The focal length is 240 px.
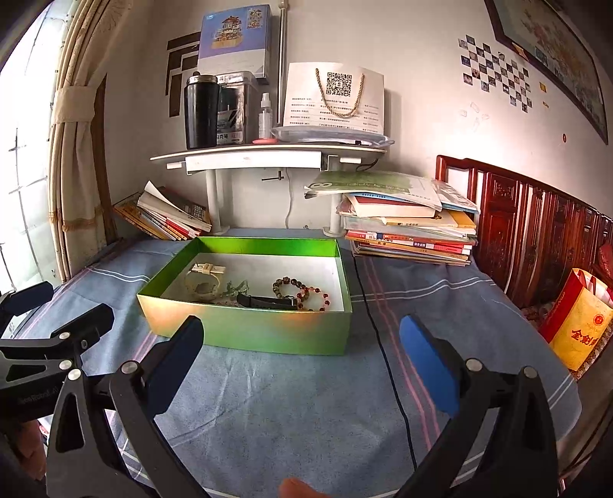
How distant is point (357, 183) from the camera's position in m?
0.435

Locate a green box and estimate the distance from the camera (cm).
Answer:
(245,330), 25.5 cm

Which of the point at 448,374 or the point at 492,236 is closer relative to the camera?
the point at 448,374

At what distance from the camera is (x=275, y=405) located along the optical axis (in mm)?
205

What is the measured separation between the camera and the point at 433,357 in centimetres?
7.4

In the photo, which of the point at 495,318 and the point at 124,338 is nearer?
the point at 124,338

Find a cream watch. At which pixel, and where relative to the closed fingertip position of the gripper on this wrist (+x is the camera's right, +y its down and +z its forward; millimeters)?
[203,282], offset (-160, 16, 224)

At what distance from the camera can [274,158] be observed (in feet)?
1.184

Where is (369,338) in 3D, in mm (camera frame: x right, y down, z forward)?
(89, 120, 294)

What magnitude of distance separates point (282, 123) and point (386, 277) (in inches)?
16.05

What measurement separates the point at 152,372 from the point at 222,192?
67.6 cm

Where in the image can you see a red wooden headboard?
[536,230]

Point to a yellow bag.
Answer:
[579, 326]

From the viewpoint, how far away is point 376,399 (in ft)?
0.680

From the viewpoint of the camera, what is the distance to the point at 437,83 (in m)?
0.506

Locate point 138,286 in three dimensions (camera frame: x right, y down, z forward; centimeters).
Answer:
(-31.5, 7.1, 36.8)

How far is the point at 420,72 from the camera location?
1.638 ft

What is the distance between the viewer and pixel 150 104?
53.7 cm

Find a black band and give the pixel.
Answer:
(268,302)

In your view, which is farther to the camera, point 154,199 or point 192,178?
point 192,178

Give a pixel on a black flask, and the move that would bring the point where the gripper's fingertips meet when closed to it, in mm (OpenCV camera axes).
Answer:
(201, 111), offset (-195, -300, 236)

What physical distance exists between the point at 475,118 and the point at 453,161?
201 mm

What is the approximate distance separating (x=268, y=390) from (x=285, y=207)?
1.778ft
